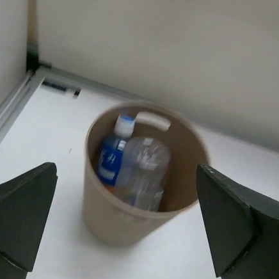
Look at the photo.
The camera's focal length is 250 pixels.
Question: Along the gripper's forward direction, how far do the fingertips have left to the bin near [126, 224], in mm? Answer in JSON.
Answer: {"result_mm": 63}

